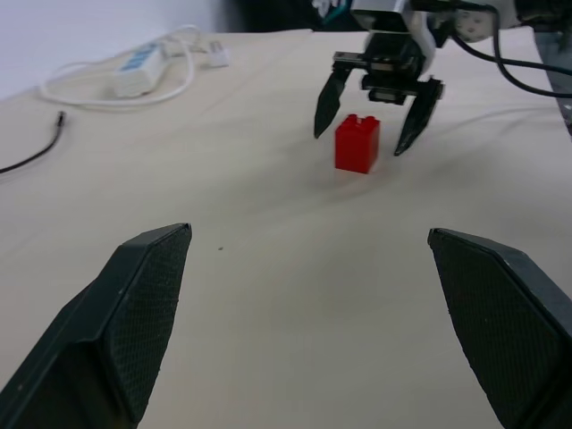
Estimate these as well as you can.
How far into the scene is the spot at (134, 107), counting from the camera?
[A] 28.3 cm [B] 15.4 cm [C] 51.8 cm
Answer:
C
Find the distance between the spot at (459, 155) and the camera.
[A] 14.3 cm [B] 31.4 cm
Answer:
B
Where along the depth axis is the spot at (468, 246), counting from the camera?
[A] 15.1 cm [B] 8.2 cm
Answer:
B
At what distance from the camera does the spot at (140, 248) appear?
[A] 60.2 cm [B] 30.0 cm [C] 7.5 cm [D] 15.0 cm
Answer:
C
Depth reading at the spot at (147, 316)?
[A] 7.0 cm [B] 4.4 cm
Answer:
A
